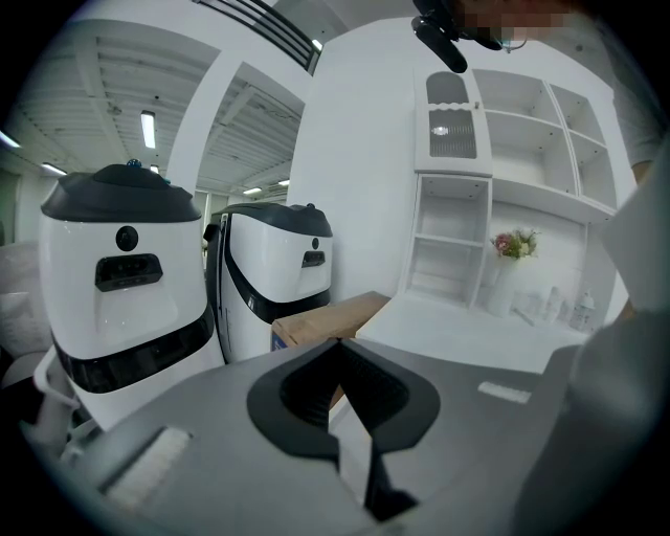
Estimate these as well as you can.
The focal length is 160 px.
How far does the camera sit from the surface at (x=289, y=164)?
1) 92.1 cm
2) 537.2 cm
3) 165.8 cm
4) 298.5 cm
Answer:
4
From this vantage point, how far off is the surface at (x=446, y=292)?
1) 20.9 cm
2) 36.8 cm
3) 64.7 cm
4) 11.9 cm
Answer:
3
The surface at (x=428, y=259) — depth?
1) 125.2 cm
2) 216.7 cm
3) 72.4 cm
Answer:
3
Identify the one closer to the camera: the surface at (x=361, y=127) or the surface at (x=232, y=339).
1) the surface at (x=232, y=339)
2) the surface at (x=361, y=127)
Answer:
1
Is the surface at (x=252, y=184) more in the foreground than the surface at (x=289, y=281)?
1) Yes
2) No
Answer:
2
